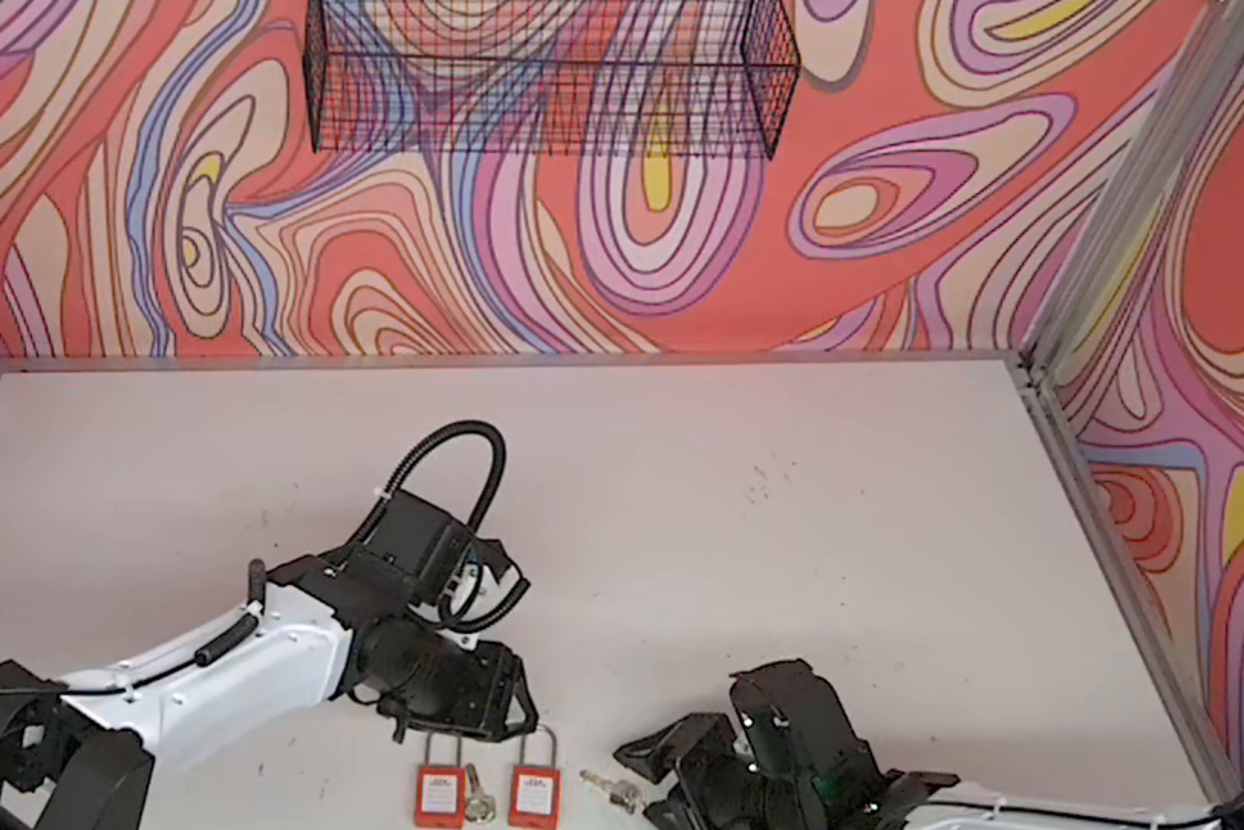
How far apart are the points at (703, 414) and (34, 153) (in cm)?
73.0
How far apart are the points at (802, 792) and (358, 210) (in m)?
0.713
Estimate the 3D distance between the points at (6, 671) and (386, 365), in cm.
81.7
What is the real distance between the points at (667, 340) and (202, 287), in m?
0.519
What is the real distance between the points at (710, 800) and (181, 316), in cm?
76.0
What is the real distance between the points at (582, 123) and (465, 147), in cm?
11.5
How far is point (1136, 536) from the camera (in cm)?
113.4
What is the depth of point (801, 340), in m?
1.279
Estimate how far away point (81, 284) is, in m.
1.197
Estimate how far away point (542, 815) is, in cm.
89.1
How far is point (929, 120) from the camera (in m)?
1.068
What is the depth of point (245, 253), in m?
1.176
